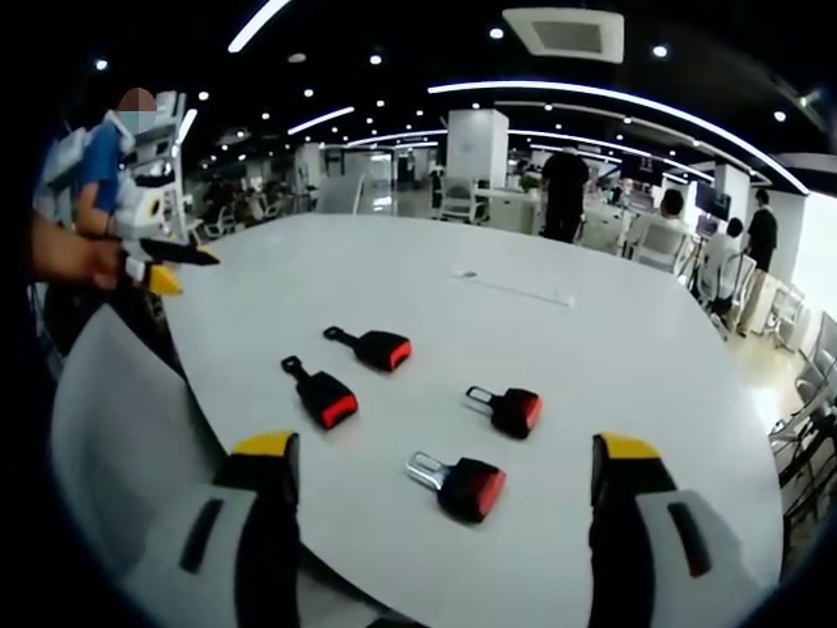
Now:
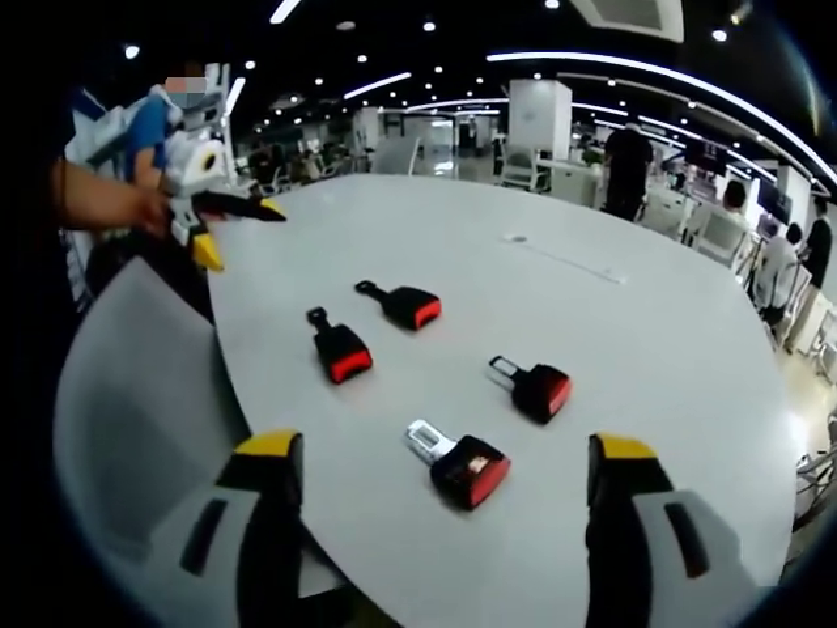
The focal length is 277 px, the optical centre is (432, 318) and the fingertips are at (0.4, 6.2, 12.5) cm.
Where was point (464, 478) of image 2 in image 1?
[470, 494]
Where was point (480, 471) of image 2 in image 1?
[483, 487]
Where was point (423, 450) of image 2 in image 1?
[424, 479]
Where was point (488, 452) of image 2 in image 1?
[486, 469]
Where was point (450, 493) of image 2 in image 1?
[456, 511]
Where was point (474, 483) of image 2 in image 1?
[479, 498]
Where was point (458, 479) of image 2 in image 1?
[466, 496]
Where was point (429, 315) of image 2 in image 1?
[402, 356]
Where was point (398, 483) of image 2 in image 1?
[403, 508]
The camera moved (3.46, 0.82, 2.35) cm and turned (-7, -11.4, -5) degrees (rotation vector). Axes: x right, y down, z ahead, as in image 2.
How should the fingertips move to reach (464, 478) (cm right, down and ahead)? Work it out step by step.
In image 1: (470, 494)
Lens distortion: large, but it has little effect on this depth
Corrected for the turn = (470, 494) rotated by (7, 11.4, 5) degrees = (510, 461)
Shift in x = 510 - 464 = 46 px
Pixels from centre = 510 - 432 = 78 px
Depth = (focal length × move right - pixels from centre × move ahead) / shift = (277 × 3.46 - 78 × 2.35) / 46 = (958.42 - 183.3) / 46 = 775.12 / 46 = 16.9 cm
Right of the camera ≈ 2.2 cm
Down from the camera ≈ 11.1 cm
Offset = (right, down, depth) - fingertips = (2.2, 11.1, 16.9) - (0.4, 6.2, 12.5) = (1.8, 4.9, 4.4) cm
Between the fingers? no
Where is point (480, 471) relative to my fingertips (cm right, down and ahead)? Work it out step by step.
In image 1: (483, 487)
Lens distortion: large, but it has little effect on this depth
Corrected for the turn = (483, 487) rotated by (7, 11.4, 5) degrees = (524, 457)
Shift in x = 524 - 480 = 44 px
Pixels from centre = 524 - 432 = 92 px
Depth = (focal length × move right - pixels from centre × move ahead) / shift = (277 × 3.46 - 92 × 2.35) / 44 = (958.42 - 216.2) / 44 = 742.22 / 44 = 16.9 cm
Right of the camera ≈ 3.3 cm
Down from the camera ≈ 10.6 cm
Offset = (right, down, depth) - fingertips = (3.3, 10.6, 16.9) - (0.4, 6.2, 12.5) = (2.9, 4.4, 4.4) cm
Between the fingers? no
